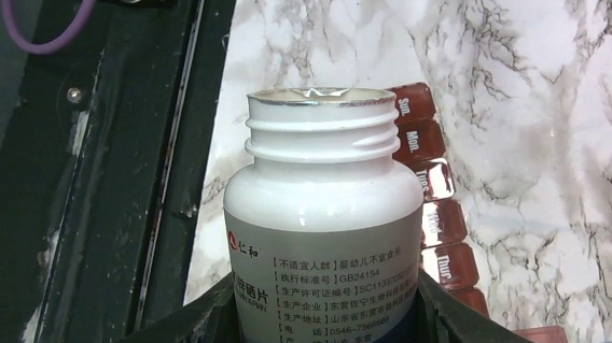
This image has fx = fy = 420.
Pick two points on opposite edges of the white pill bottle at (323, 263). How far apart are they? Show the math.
Actual span ~ 4.6 cm
Endpoints: (232, 263), (418, 263)
Span in the image = 418 - 232 = 186 px
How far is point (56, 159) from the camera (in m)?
0.314
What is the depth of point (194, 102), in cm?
32.6
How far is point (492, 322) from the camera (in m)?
0.092
